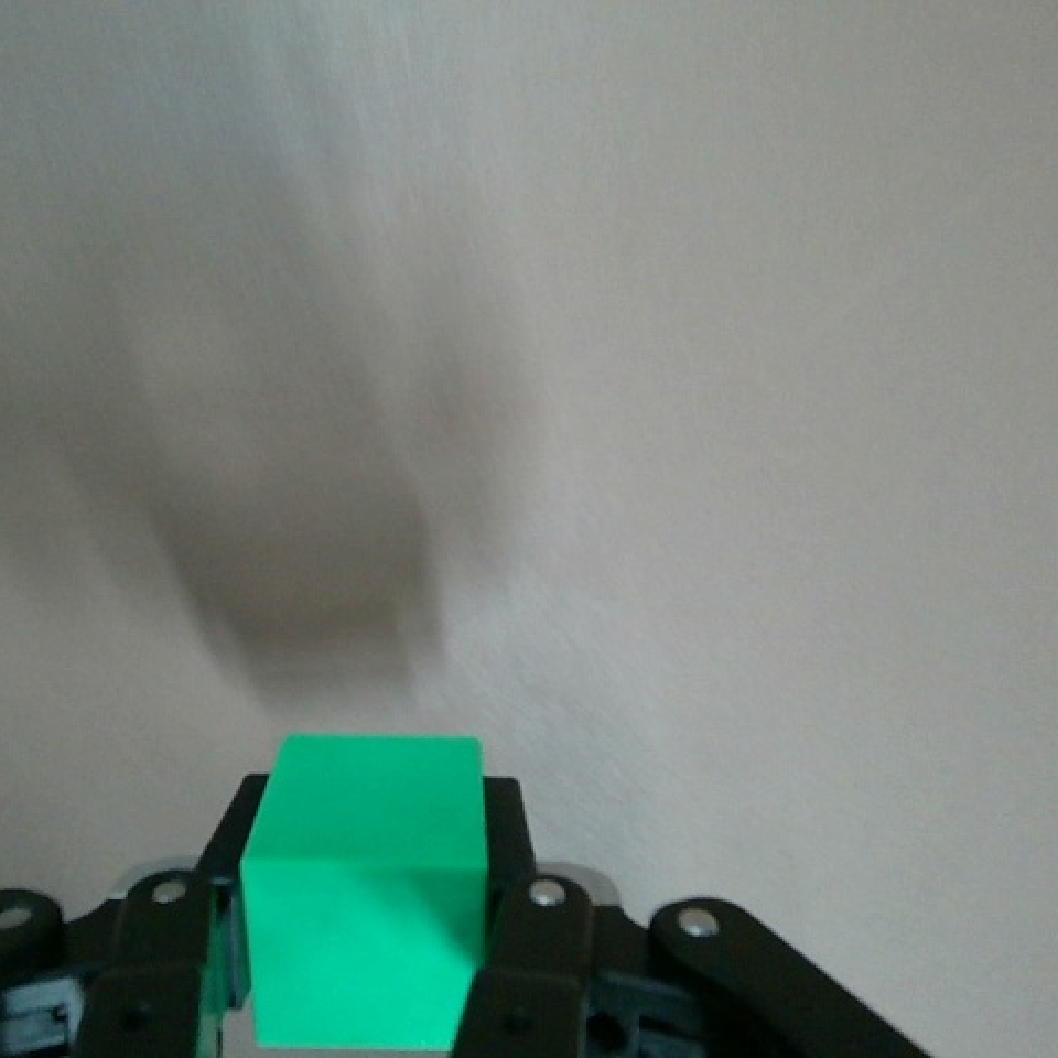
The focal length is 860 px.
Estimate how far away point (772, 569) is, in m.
0.19
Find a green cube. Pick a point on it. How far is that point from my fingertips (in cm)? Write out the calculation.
Where the fingertips would meet: pixel (380, 861), depth ≈ 16.4 cm
Green cube: pixel (366, 847), depth ≈ 11.7 cm
Forward = object depth - fingertip depth = 11.7 - 16.4 = -4.7 cm
Right of the fingertips ≈ 0.1 cm
Down from the fingertips ≈ -2.0 cm
Total distance = sqrt(forward^2 + right^2 + down^2) = sqrt((-4.7)^2 + 0.1^2 + (-2.0)^2) = 5.1 cm
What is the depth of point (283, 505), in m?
0.18
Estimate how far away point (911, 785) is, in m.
0.21
